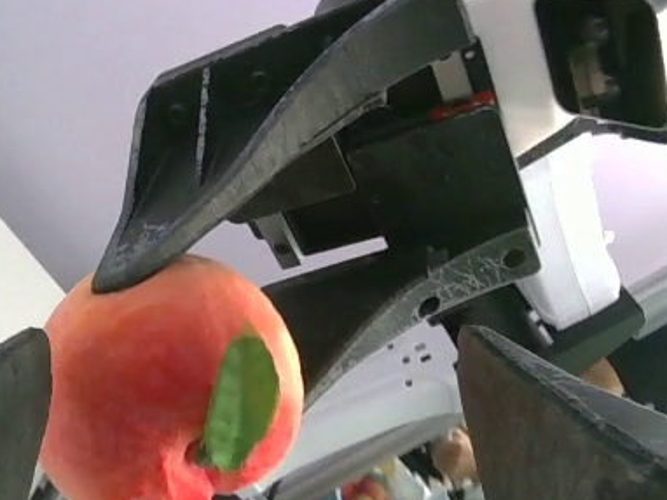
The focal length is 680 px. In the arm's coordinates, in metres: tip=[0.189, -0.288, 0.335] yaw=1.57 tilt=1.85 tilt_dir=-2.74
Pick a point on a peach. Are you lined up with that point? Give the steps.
Peach: at (140, 350)
Spot straight below the gripper: (193, 384)
Offset right in the image ≈ -0.012 m
Offset up in the image ≈ 0.004 m
Image right, in the arm's axes = (cos(yaw), sin(yaw)) = (cos(1.57), sin(1.57)) = (0.001, 1.000)
Image up, in the arm's axes = (-sin(yaw), cos(yaw)) = (-1.000, 0.001)
Move = offset right × image right + offset up × image up = -0.012 × (0.001, 1.000) + 0.004 × (-1.000, 0.001) = (-0.004, -0.012) m
Target = tip + move = (0.189, -0.288) + (-0.004, -0.012) = (0.185, -0.300) m
Distance to move = √((-0.004)² + (-0.012)²) = 0.013 m
Lined up (within 0.02 m)? 0.013 < 0.02, so yes
